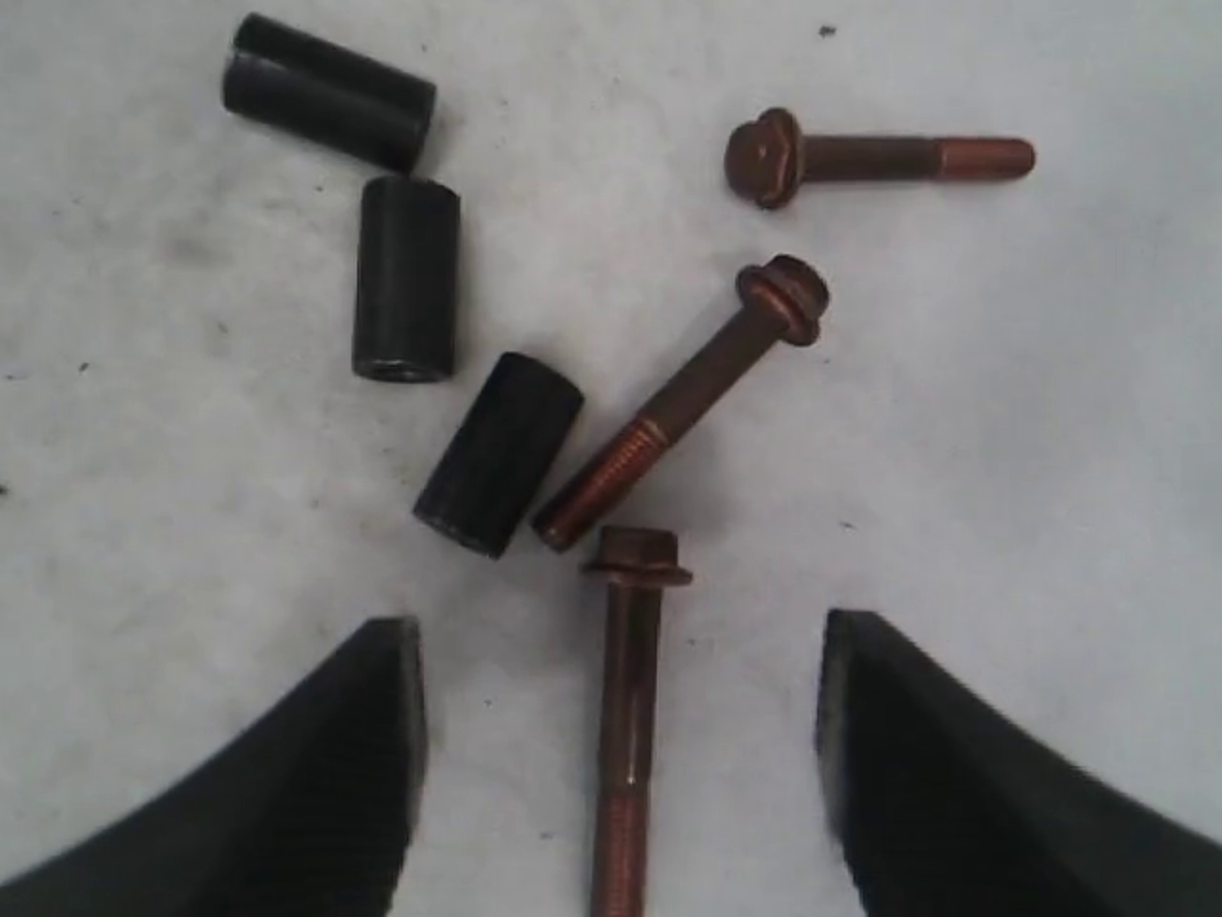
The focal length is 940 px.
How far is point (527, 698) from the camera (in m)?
0.170
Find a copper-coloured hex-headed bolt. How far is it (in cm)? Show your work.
Pixel: (783, 295)
Opposite edges: (569, 481), (815, 273)
Apparent size = √((815 − 569)² + (481 − 273)²) = 322 px
Actual size ≈ 6.2 cm
Depth = focal length × actual size ÷ apparent size = 940 × 6.2 ÷ 322 = 18.1 cm
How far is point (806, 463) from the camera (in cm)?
19.1
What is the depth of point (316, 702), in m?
0.092
